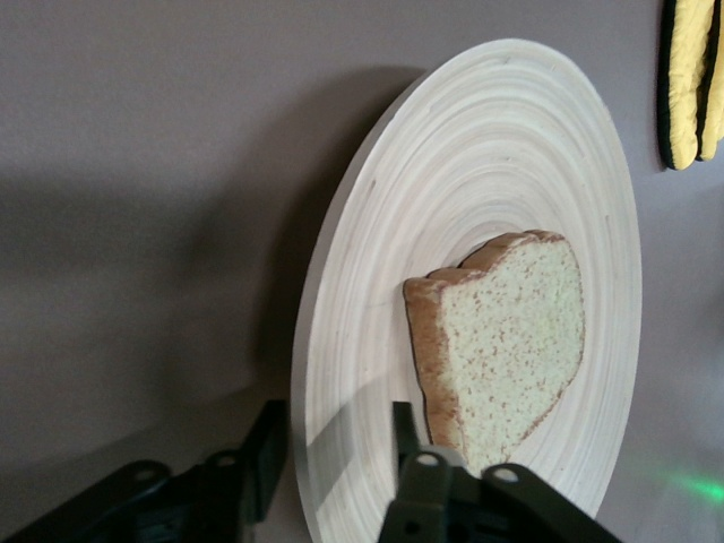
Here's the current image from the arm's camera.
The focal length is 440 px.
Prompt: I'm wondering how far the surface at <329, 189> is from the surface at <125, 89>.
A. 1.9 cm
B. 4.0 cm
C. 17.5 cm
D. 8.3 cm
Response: D. 8.3 cm

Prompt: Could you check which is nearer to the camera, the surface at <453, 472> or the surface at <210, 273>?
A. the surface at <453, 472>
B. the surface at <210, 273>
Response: A. the surface at <453, 472>

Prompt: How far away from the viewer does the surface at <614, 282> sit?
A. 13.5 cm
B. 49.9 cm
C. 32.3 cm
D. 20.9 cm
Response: C. 32.3 cm

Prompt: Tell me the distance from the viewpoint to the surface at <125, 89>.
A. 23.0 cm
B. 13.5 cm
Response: B. 13.5 cm

